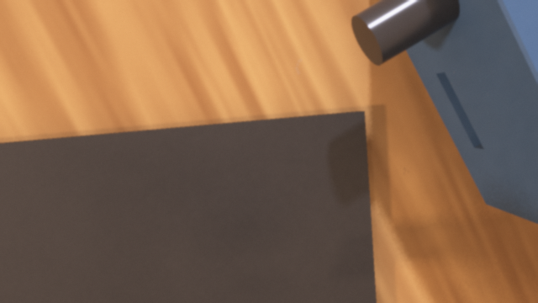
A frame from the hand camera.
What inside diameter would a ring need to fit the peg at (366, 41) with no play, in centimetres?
1.1
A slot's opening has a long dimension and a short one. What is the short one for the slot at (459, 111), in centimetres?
0.4
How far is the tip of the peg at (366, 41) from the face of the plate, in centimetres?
1.7
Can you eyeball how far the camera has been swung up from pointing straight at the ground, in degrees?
8
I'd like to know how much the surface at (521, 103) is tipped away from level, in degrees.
90
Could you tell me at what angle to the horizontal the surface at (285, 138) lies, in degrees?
0
